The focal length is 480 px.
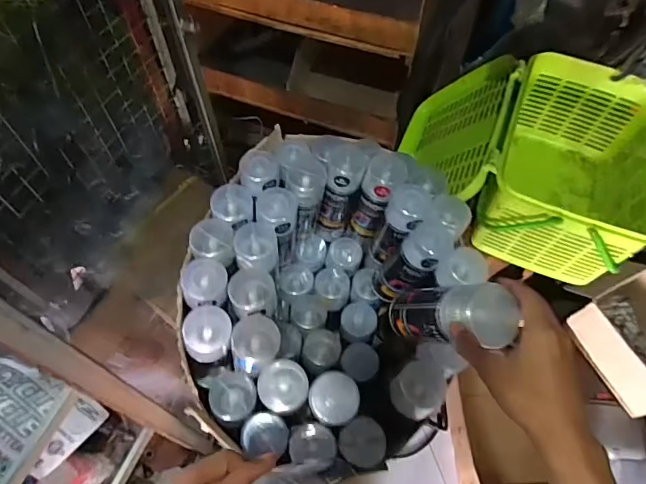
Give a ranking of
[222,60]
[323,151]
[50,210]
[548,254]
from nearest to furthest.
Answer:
[323,151]
[548,254]
[50,210]
[222,60]

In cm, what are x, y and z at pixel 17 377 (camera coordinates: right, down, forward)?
(-53.3, 23.7, 84.6)

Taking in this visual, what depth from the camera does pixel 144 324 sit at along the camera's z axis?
33.25 inches

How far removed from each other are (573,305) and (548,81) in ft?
1.891

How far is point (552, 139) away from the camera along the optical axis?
120.6cm

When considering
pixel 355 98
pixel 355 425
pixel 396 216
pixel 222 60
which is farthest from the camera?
pixel 355 98

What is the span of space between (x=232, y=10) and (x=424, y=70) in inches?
18.93

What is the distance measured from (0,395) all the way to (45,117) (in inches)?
21.25

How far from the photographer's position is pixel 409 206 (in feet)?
2.465

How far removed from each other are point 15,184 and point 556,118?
1.243 metres

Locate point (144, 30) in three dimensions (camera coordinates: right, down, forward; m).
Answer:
(-0.427, -0.509, 1.144)

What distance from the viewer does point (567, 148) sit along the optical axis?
3.971ft

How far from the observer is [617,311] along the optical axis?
1401 millimetres

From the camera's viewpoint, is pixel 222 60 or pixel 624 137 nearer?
pixel 624 137

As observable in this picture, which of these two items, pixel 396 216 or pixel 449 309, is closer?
pixel 449 309

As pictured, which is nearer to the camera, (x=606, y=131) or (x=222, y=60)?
(x=606, y=131)

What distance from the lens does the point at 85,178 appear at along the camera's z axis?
3.851 feet

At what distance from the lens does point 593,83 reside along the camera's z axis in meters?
1.066

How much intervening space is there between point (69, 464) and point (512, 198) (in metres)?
0.910

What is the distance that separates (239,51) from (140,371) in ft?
3.392

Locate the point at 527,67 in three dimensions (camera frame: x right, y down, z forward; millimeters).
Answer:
(430, -367, 996)

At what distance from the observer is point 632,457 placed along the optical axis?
1222mm

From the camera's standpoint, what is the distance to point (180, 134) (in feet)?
4.759
